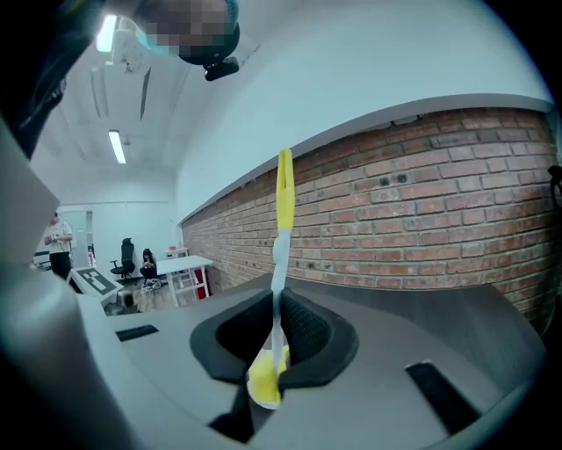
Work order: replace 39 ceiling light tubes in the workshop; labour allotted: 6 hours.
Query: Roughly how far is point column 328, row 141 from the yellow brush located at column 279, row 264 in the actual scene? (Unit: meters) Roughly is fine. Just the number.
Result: 0.60
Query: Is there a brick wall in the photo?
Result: Yes, a brick wall is visible behind the grey table.
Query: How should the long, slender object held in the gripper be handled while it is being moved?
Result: It should be held firmly around its narrow middle so that it does not tip or slip.
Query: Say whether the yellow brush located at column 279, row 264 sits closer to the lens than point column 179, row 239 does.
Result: Yes
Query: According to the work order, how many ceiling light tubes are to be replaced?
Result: 39 light tubes
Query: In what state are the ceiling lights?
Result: Switched on
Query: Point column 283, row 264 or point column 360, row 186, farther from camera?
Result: point column 360, row 186
